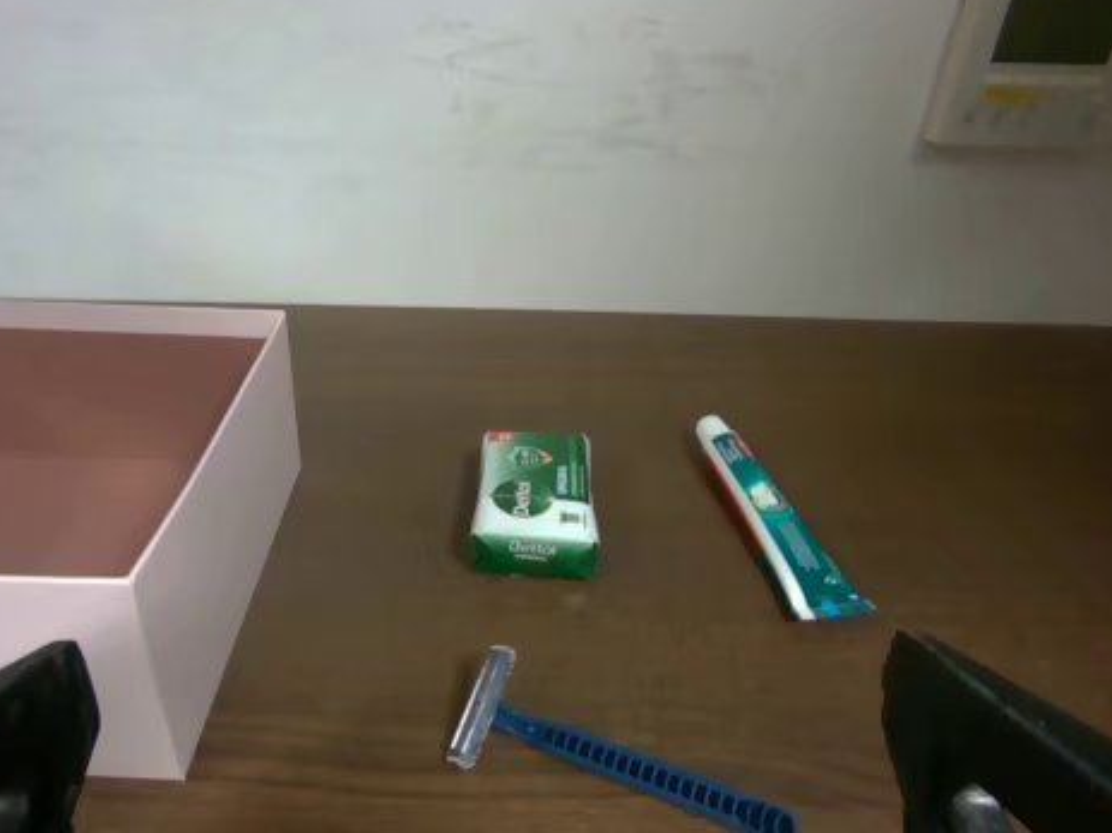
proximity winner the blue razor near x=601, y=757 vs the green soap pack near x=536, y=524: blue razor
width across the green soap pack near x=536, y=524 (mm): 52
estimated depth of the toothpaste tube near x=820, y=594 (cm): 34
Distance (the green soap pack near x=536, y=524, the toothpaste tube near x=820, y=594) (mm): 126
